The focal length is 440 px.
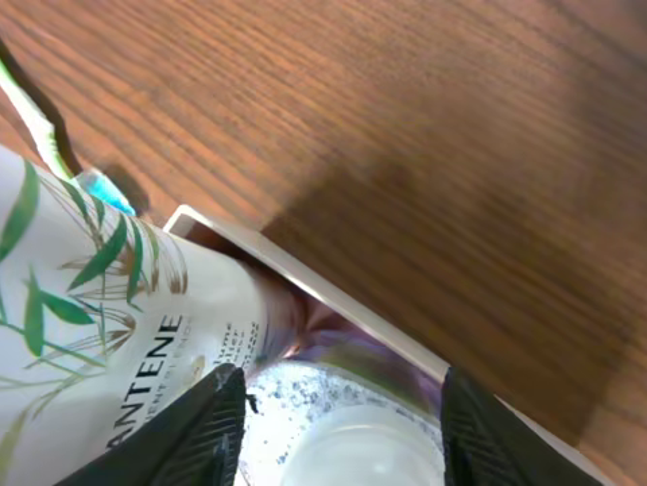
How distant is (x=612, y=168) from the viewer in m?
0.21

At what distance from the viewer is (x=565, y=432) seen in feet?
0.68

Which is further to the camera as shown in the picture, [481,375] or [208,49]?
[208,49]

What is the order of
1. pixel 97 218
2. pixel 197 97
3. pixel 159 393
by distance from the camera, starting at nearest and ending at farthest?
pixel 97 218 < pixel 159 393 < pixel 197 97

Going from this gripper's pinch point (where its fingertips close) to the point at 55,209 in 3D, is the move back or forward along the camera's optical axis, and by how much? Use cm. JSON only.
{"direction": "back", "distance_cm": 4.0}

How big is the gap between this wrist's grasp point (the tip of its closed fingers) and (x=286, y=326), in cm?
8.1

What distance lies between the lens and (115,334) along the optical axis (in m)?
0.07

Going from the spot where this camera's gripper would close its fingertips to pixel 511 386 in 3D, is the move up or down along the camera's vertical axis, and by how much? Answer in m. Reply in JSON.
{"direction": "down", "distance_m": 0.036}

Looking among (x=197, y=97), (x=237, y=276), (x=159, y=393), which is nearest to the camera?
(x=159, y=393)

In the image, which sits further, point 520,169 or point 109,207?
point 520,169

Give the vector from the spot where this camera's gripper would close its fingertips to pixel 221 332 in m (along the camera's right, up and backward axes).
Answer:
(-0.028, 0.013, -0.012)

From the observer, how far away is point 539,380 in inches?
8.26

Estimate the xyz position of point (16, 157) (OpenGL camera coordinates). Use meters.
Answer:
(-0.036, 0.010, -0.052)

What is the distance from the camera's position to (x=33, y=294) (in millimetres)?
54

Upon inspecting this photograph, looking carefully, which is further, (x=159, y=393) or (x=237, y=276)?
(x=237, y=276)

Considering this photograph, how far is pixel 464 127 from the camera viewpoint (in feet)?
0.74

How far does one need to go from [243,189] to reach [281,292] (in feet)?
0.27

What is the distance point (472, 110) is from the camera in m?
0.23

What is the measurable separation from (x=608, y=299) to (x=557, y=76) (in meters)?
0.12

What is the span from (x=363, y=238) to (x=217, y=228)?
0.10 m

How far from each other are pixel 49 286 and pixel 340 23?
0.23 meters

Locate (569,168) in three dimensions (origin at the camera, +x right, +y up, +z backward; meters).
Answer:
(0.125, 0.038, -0.217)

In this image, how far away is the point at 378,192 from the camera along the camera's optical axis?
0.23 m

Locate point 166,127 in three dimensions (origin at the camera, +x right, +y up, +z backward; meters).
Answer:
(-0.087, 0.064, -0.244)

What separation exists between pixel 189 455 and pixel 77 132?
0.23 m

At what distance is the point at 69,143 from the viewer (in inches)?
9.84

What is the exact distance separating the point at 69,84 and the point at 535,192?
26.4 centimetres
